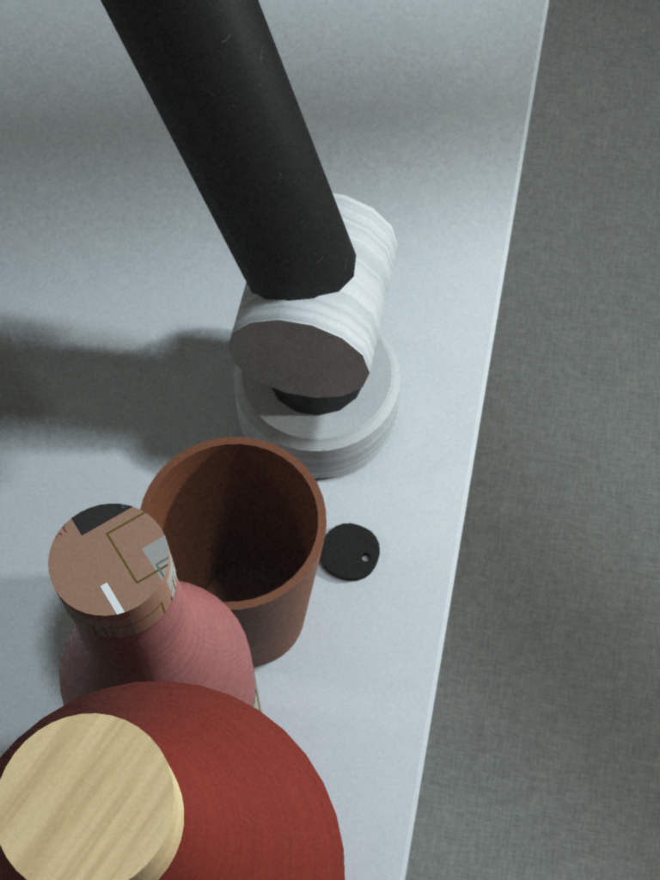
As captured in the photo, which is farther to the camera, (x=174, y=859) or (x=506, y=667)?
(x=506, y=667)

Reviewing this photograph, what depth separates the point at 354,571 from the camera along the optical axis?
0.563 metres

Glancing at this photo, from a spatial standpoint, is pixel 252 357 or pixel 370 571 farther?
pixel 370 571

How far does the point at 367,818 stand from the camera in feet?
1.702

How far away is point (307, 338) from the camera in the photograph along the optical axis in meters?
0.488

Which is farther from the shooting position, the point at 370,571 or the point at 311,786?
the point at 370,571

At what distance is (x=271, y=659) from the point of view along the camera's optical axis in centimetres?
54.3

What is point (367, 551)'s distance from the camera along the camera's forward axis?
0.567m

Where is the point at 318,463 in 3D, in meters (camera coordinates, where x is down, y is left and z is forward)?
(0.010, 0.005, 0.570)

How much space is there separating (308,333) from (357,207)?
0.059 m

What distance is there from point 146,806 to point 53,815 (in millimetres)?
15

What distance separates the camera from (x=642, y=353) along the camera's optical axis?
1509mm

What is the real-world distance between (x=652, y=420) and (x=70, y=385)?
3.241 ft

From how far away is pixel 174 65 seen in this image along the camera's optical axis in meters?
0.383

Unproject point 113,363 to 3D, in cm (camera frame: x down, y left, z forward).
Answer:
(-3.7, 10.3, 61.6)

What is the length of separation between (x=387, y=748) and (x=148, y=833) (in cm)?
32.8

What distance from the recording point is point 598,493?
1428mm

